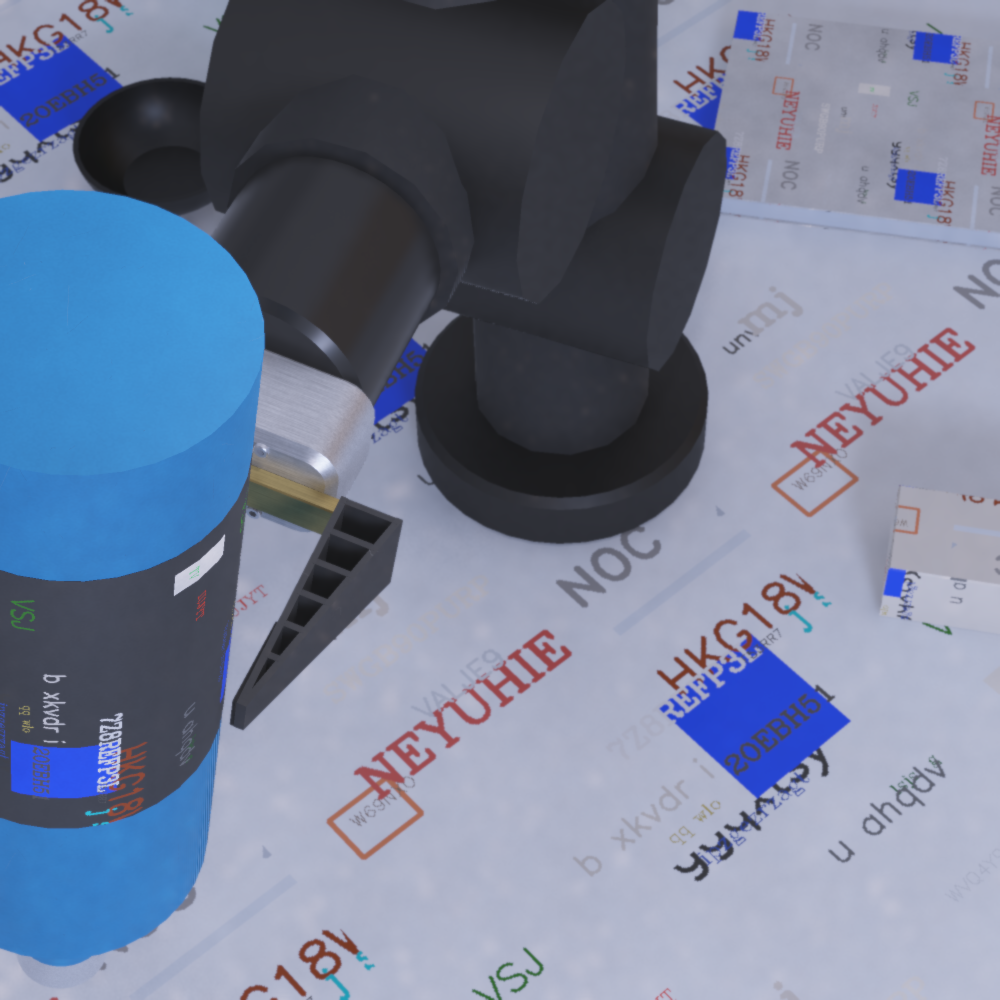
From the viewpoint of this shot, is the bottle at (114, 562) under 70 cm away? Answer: yes
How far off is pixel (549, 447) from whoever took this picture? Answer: The depth is 111.4 cm.
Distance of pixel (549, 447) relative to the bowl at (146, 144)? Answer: Straight line: 32.4 cm.
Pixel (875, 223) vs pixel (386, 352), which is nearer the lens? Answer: Pixel (386, 352) sits closer.
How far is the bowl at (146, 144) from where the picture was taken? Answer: 128.7 cm.
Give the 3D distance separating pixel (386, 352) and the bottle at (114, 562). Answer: 21.7 cm or so.
